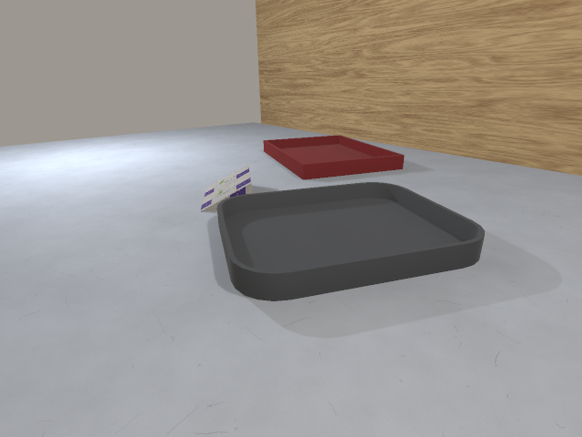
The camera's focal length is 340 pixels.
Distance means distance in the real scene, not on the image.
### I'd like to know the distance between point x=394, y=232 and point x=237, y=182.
217 mm

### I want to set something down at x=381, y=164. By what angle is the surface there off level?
90 degrees

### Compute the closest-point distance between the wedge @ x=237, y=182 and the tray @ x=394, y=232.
11 mm

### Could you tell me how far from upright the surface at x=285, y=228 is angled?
90 degrees

